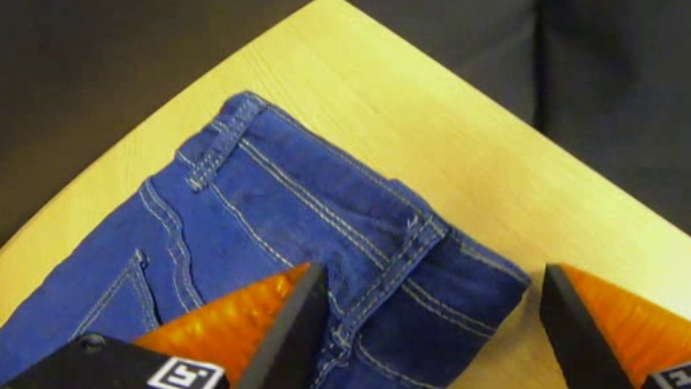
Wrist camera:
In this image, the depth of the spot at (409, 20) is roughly 34.5 cm.
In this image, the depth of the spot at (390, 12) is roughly 32.8 cm.
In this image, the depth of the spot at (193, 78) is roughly 30.2 cm.
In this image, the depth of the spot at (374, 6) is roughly 31.5 cm.
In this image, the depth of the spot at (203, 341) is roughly 10.5 cm.
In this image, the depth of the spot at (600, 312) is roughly 10.4 cm.
